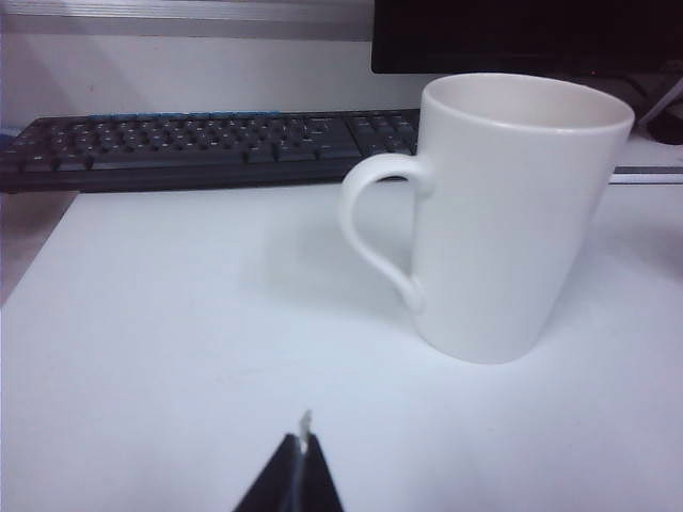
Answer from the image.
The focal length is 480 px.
Measured from the camera, the farther of the spot at (426, 212) and the spot at (95, 332) is the spot at (95, 332).
Ranking the spot at (610, 451) and the spot at (445, 341) by depth, the farther comes out as the spot at (445, 341).
The camera sees the spot at (552, 83) at a depth of 0.231 metres.
The camera is separated from the spot at (428, 447) by 0.202 metres.
The estimated depth of the spot at (425, 101) from the camera is 0.204 metres.
